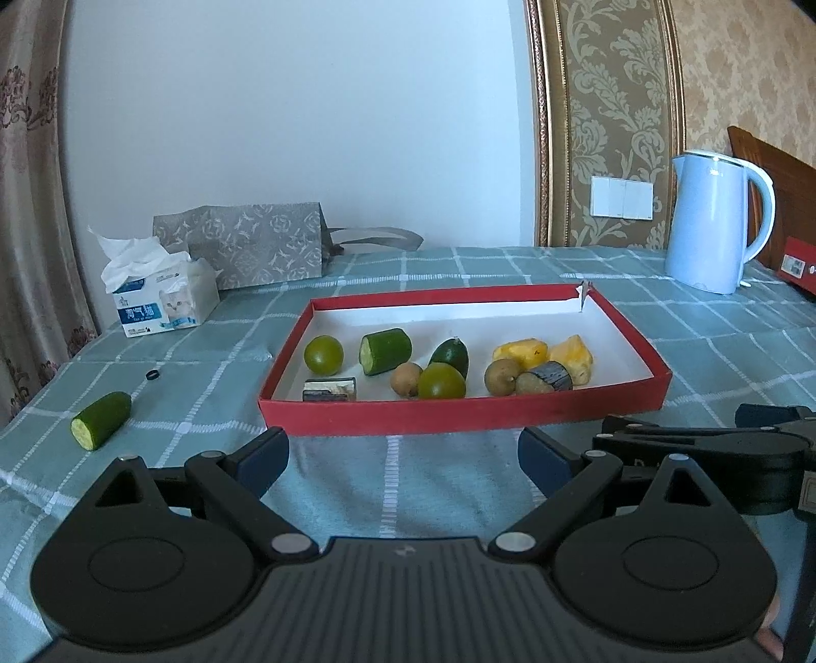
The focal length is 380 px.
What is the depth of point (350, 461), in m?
0.24
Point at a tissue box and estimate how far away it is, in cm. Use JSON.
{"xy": [162, 301], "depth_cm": 42.4}
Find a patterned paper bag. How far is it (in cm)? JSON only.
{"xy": [244, 245], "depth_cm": 54.1}
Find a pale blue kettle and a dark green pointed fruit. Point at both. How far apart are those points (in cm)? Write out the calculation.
Pale blue kettle: pixel (713, 219), depth ~ 44.8 cm
Dark green pointed fruit: pixel (451, 357), depth ~ 29.6 cm
Gap in the image plane ~ 51.3 cm
Depth gap = 44.8 - 29.6 = 15.2 cm
Straight-line distance = sqrt(gap in the image plane**2 + depth gap**2) = sqrt(51.3**2 + 15.2**2) = 53.5 cm
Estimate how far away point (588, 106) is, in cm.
63.1
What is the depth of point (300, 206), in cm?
52.7
